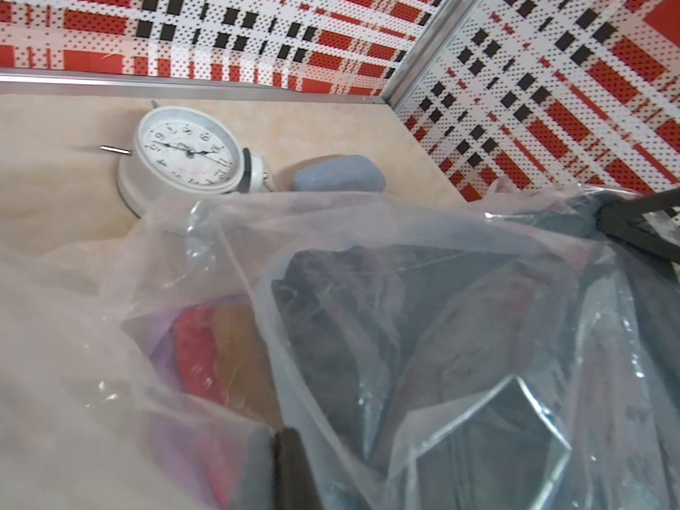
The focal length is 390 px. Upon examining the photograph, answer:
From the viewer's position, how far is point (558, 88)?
65.7 cm

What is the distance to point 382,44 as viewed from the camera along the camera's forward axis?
0.695 metres

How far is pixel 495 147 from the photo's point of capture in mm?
734

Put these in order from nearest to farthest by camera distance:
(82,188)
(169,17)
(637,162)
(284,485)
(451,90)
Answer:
(284,485)
(82,188)
(169,17)
(637,162)
(451,90)

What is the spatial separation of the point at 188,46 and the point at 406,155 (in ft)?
1.248

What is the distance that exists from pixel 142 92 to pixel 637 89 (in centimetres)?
65.7

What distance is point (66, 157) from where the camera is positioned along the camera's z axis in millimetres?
315

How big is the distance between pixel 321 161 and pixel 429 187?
206 mm

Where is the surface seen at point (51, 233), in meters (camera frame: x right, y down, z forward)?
(-0.226, -0.015, 0.274)

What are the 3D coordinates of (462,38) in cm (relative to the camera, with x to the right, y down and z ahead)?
(20.9, -35.9, 72.2)

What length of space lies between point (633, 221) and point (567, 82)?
1.374ft

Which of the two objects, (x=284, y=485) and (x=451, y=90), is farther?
(x=451, y=90)

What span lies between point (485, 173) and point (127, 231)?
0.633 metres

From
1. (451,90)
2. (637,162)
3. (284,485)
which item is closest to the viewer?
(284,485)

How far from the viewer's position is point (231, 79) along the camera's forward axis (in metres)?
0.548

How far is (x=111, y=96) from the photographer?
0.392 metres

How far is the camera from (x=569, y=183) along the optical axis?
0.680 m

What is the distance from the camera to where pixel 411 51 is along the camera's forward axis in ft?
2.464

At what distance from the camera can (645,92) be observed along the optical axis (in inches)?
23.63

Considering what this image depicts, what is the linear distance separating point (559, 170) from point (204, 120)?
0.568 metres

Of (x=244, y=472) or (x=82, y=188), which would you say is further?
(x=82, y=188)

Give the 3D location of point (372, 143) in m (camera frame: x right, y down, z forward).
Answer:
(0.047, -0.168, 0.640)

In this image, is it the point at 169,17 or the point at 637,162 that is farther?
the point at 637,162
